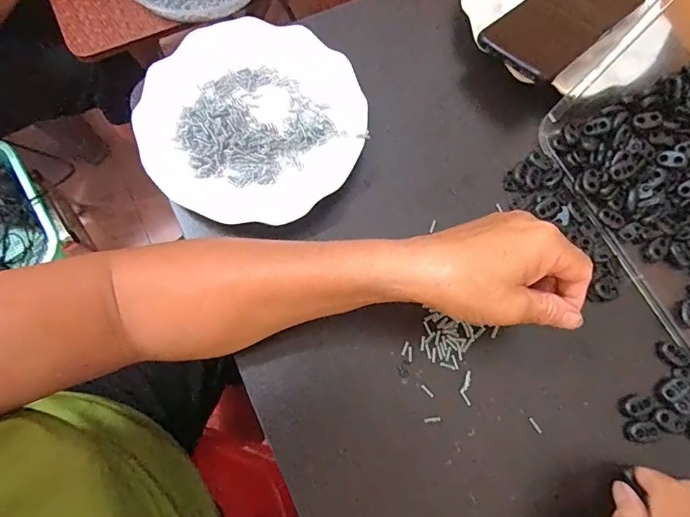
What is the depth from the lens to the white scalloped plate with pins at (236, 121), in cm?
38.6
